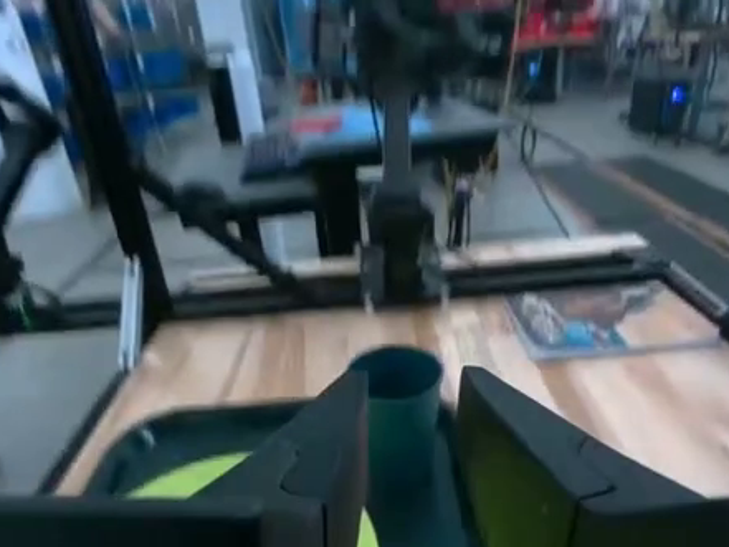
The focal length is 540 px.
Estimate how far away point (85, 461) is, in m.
0.56
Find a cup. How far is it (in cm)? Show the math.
Position in the image: (400, 369)
Edge pixels: (392, 345), (416, 487)
Apparent size = sqrt((416 - 392)^2 + (487 - 345)^2) = 144 px
Real size: about 13.1 cm
Distance from the camera = focal length * real size / apparent size = 540 * 13.1 / 144 = 49.1 cm
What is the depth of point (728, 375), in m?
0.58
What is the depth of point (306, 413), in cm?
8.2
